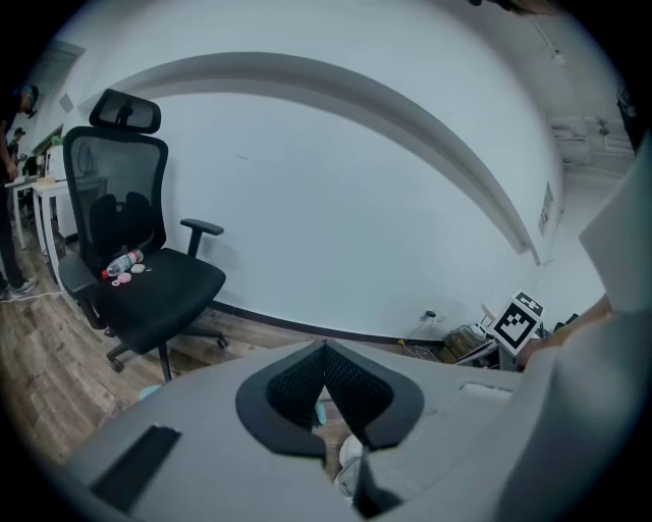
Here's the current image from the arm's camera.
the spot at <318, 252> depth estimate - 85.3cm
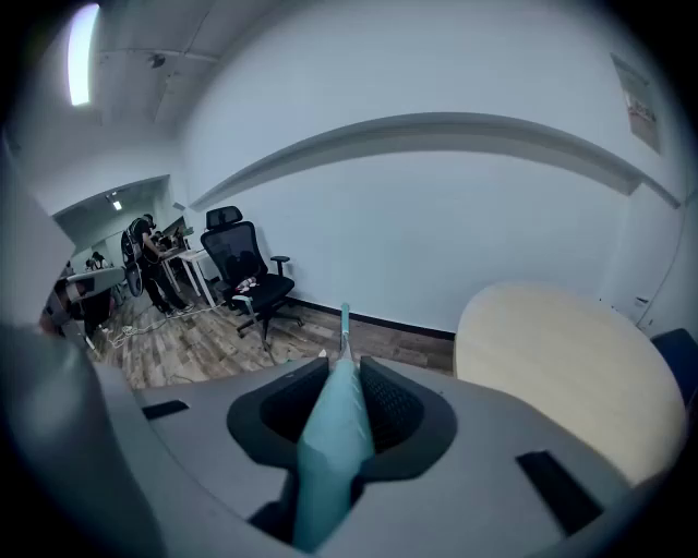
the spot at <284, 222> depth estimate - 142.8cm
